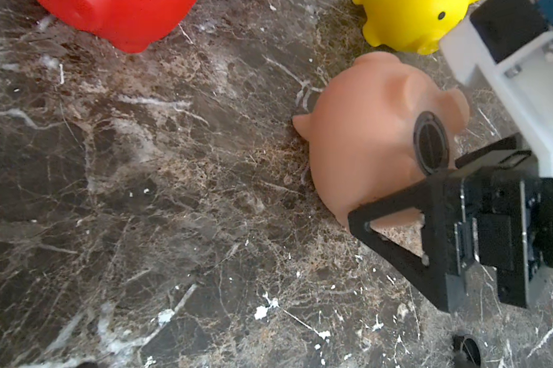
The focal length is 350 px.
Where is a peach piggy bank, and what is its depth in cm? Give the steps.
Pixel: (382, 125)
Endpoints: (310, 166), (443, 90)
Size in the image = sqrt((443 - 310)**2 + (166 - 90)**2) = 153 px
True size ~ 10.7 cm
Depth = focal length * true size / size in the image = 350 * 10.7 / 153 = 24.5 cm
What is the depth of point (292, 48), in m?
0.330
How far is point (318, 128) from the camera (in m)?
0.260
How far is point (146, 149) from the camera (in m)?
0.224
